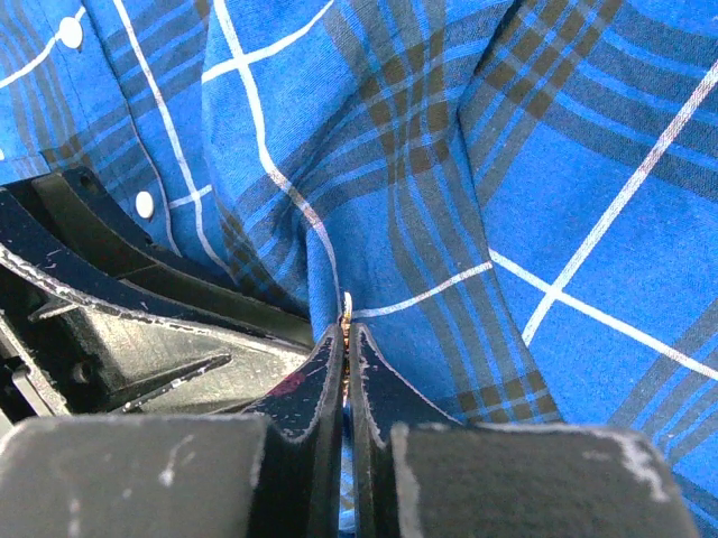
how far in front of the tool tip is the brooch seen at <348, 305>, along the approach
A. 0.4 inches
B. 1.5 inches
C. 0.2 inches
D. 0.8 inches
D. 0.8 inches
